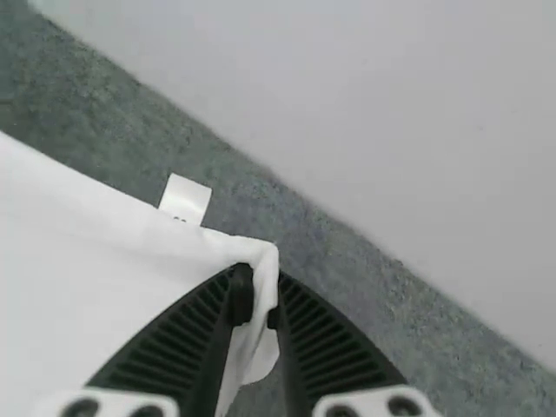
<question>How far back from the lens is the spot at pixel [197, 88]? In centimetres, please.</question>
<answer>31.4 centimetres</answer>
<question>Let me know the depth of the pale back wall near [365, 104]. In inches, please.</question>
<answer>11.1 inches</answer>
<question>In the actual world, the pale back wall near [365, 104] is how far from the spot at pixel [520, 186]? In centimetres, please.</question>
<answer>12.8 centimetres</answer>
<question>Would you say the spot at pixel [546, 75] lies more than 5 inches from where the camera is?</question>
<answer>Yes</answer>
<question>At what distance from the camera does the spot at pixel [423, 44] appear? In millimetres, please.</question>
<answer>235 millimetres</answer>
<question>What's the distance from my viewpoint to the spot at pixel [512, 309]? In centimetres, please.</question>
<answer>38.4 centimetres</answer>
